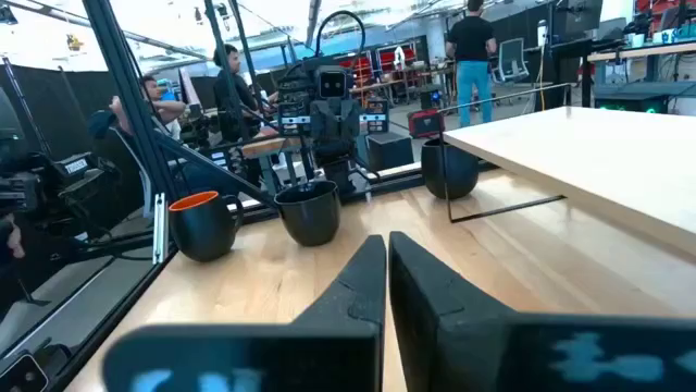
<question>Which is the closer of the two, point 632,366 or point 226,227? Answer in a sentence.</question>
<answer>Between point 632,366 and point 226,227, the one that comes first in depth is point 632,366.</answer>
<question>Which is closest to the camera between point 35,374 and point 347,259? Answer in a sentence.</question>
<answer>Of the two, point 35,374 and point 347,259, the one nearest the camera is point 35,374.</answer>
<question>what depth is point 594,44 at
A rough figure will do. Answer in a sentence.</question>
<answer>Relative to the camera, point 594,44 sits at a depth of 85 inches.</answer>
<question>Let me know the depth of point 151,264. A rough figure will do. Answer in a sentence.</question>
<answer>From where the picture was taken, point 151,264 is about 25 inches away.</answer>
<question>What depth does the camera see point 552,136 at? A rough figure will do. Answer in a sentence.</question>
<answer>The z-distance from the camera to point 552,136 is 15 inches.</answer>
